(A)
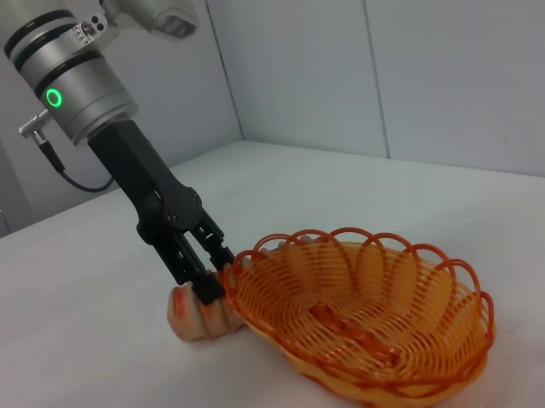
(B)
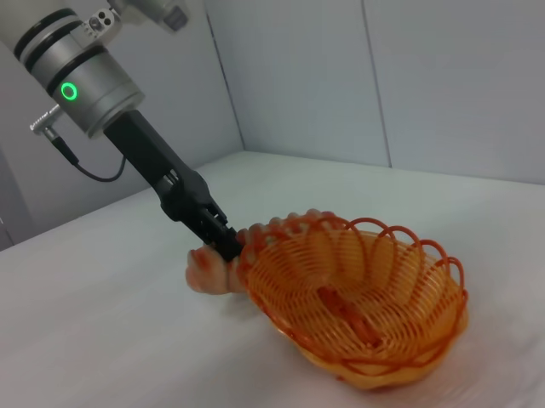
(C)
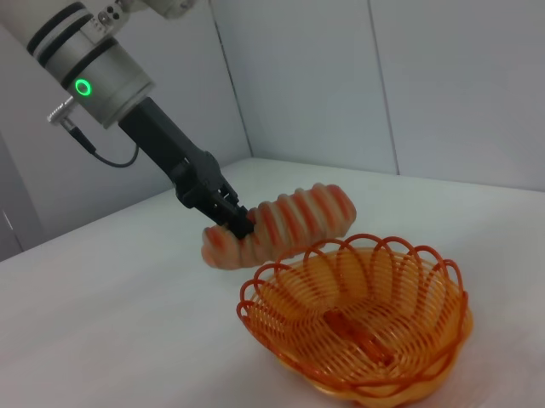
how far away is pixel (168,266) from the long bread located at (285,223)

roughly 21.4 cm

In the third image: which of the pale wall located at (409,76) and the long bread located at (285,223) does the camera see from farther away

the pale wall

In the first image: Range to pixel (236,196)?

roughly 72.0 cm

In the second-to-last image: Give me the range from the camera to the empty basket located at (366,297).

roughly 38.7 cm

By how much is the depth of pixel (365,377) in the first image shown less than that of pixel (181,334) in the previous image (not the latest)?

16.7 cm

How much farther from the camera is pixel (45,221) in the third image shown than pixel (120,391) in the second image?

50.0 cm

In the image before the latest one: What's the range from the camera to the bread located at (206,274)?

roughly 43.5 cm

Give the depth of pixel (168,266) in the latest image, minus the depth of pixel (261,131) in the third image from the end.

-35.0 cm

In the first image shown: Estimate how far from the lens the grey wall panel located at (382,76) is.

roughly 65.2 cm

